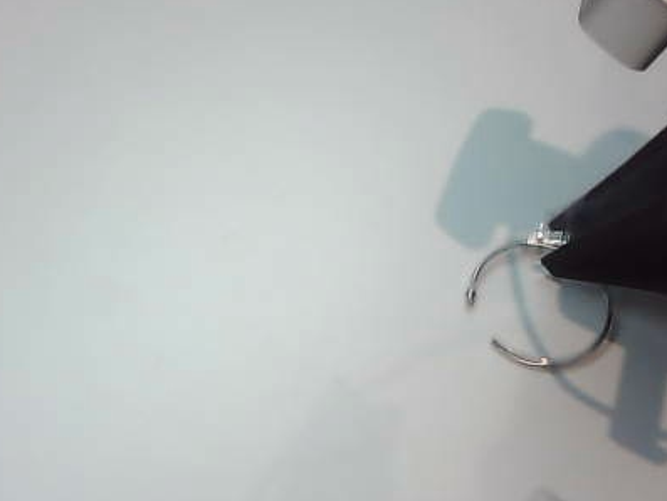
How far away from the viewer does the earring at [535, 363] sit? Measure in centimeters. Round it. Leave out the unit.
28
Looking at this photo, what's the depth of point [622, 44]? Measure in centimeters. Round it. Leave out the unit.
20
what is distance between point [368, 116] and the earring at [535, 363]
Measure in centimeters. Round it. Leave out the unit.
13
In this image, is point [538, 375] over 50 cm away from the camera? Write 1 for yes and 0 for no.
0
